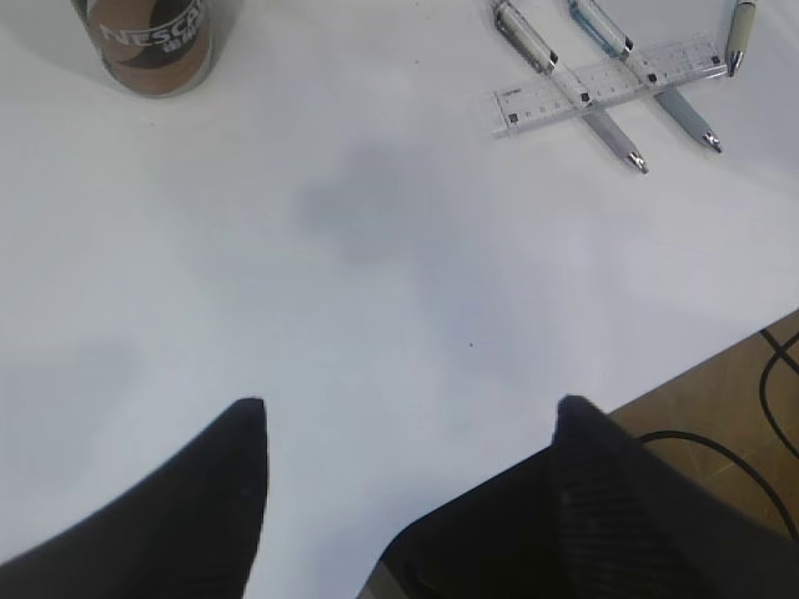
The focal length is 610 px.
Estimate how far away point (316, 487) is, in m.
0.317
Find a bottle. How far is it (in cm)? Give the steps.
Pixel: (154, 43)
Endpoints: (98, 48), (211, 48)
Span in pixels = 211 - 98 = 113 px
Real span ≈ 5.4 cm
Distance from the camera = focal length · real span / span in pixels = 610 · 5.4 / 113 = 29.2 cm
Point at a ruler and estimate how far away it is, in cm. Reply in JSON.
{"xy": [517, 109], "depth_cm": 37.4}
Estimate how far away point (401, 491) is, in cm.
32.6
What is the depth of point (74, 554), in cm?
6.9
